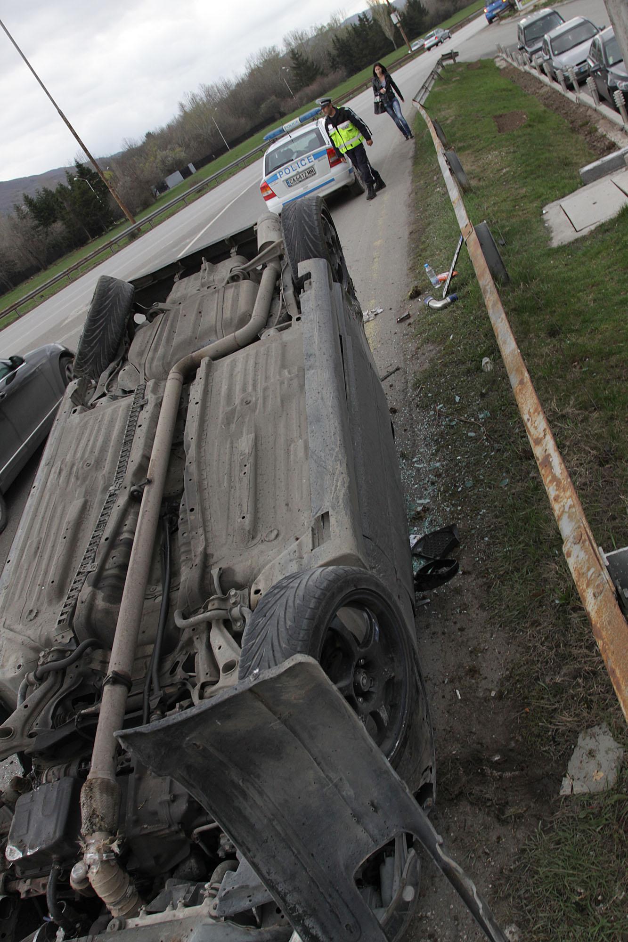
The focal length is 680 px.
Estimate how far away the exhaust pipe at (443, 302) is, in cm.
668.8
